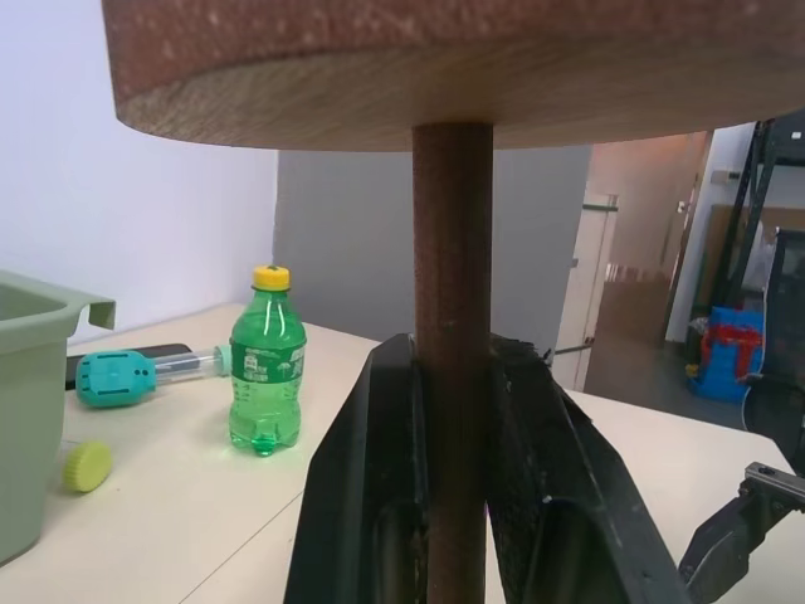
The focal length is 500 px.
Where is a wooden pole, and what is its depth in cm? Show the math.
Pixel: (454, 327)
Opposite edges: (419, 362), (487, 362)
Size in pixels = 487 - 419 = 68 px
True size: about 1.1 cm
Depth = focal length * true size / size in pixels = 500 * 1.1 / 68 = 8.1 cm
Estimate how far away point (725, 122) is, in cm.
7.8
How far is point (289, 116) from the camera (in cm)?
6.6
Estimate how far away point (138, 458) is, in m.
0.399
